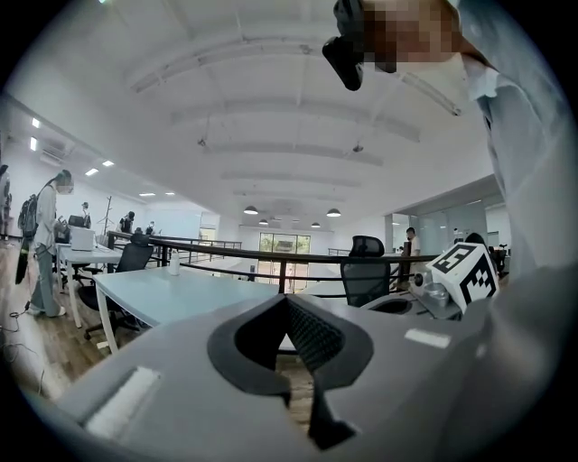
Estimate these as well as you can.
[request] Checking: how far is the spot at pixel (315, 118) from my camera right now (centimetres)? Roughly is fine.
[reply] 235
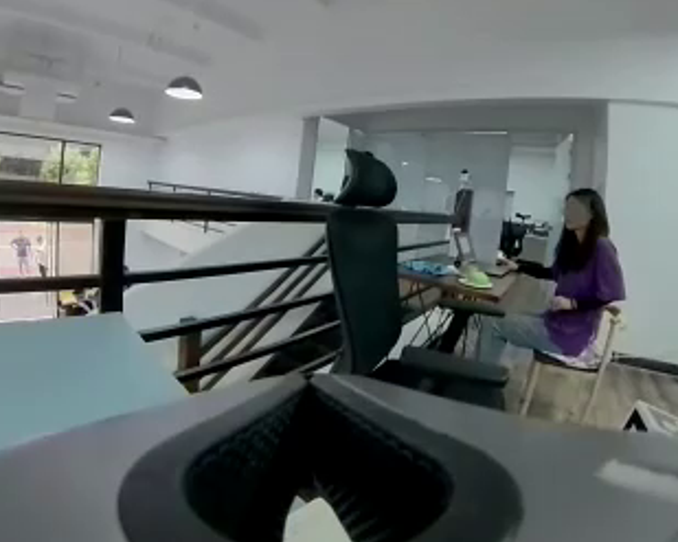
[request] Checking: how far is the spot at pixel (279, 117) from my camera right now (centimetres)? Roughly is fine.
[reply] 468
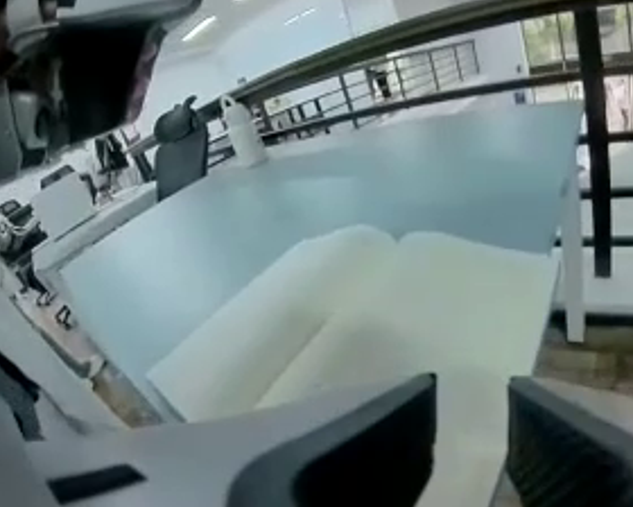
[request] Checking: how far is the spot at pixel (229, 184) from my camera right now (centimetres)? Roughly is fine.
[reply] 97
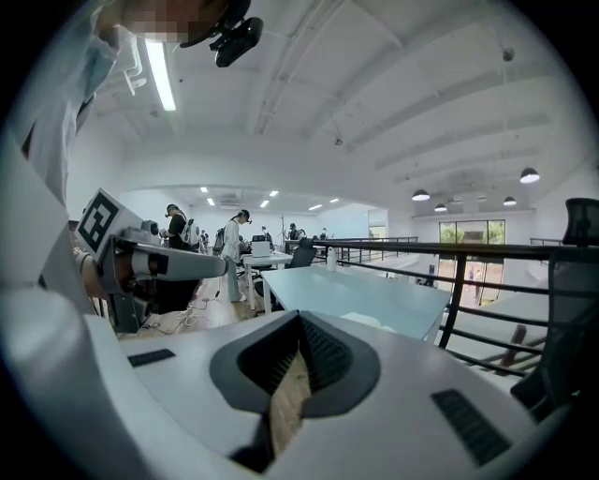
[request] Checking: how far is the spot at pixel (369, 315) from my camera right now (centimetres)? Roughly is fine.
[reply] 51
